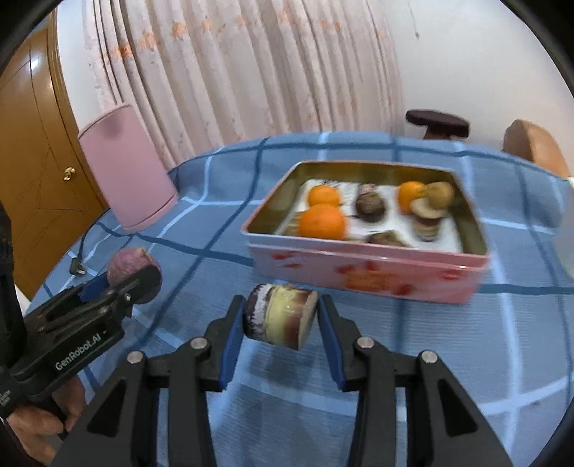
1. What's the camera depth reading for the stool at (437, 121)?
Approximately 1210mm.
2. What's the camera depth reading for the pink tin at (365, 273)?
Approximately 147mm.
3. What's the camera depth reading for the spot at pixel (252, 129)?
Approximately 1093mm.
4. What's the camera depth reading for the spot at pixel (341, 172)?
Approximately 259mm.
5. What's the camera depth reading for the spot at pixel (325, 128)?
Approximately 1309mm.
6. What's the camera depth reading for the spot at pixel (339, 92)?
Approximately 1276mm.
